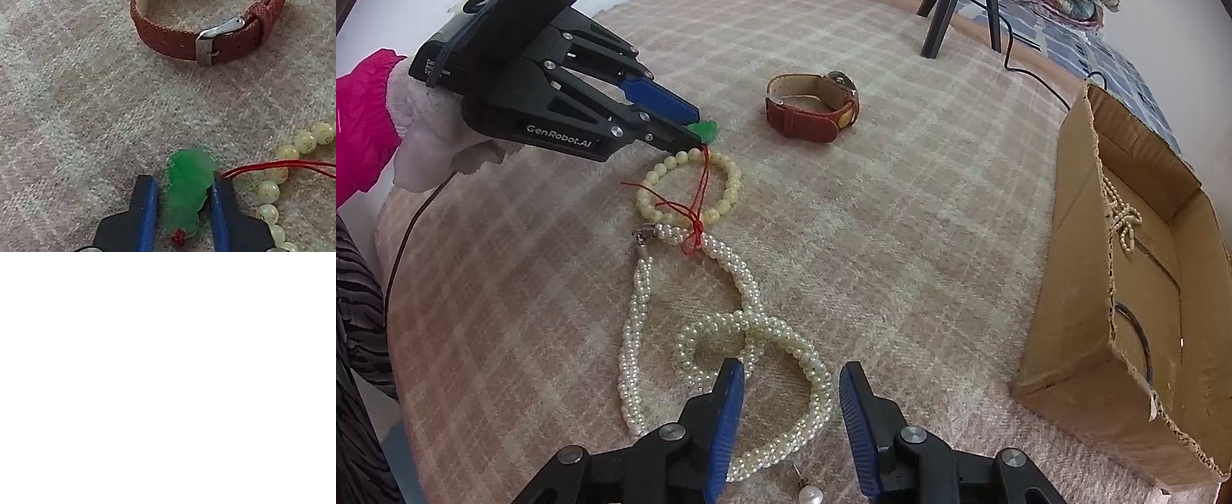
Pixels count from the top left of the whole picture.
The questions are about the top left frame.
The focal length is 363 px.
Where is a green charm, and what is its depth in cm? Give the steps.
Location: (189, 190)
Edges: (170, 236), (198, 147)
Span in the image = √((198 − 170)² + (236 − 147)²) = 93 px
Actual span ≈ 3.2 cm
Distance from the camera = focal length × actual span ÷ span in the image = 363 × 3.2 ÷ 93 = 12.5 cm
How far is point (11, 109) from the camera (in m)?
0.13
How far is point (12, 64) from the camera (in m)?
0.14
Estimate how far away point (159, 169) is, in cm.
12.2
